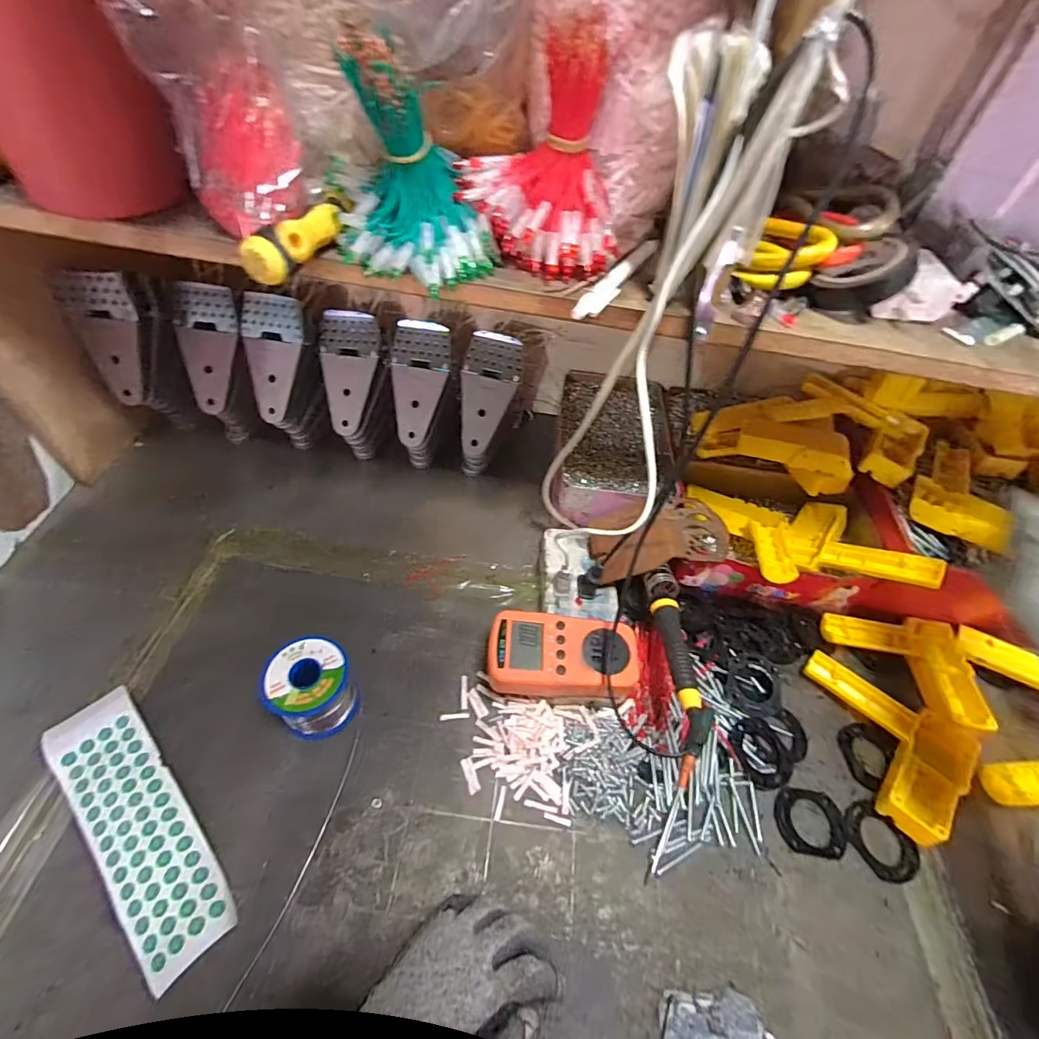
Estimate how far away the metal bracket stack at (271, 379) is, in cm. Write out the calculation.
Edges: (289, 297), (293, 445)
Actual size: about 17.6 cm
Size in pixels = sqrt((293 - 289)^2 + (445 - 297)^2) = 148 px
Focal length: about 480 px
Depth = focal length * actual size / size in pixels = 480 * 17.6 / 148 = 57.1 cm
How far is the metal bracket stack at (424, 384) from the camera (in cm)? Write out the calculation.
Edges: (420, 319), (420, 468)
Actual size: about 17.9 cm
Size in pixels = 468 - 319 = 149 px
Depth = focal length * actual size / size in pixels = 480 * 17.9 / 149 = 57.7 cm
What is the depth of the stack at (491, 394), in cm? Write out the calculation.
Edges: (498, 332), (474, 476)
Actual size: about 17.8 cm
Size in pixels = sqrt((498 - 474)^2 + (476 - 332)^2) = 146 px
Depth = focal length * actual size / size in pixels = 480 * 17.8 / 146 = 58.5 cm
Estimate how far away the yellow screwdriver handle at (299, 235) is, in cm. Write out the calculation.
Edges: (242, 267), (346, 207)
Actual size: about 7.6 cm
Size in pixels = sqrt((346 - 242)^2 + (267 - 207)^2) = 120 px
Depth = focal length * actual size / size in pixels = 480 * 7.6 / 120 = 30.4 cm
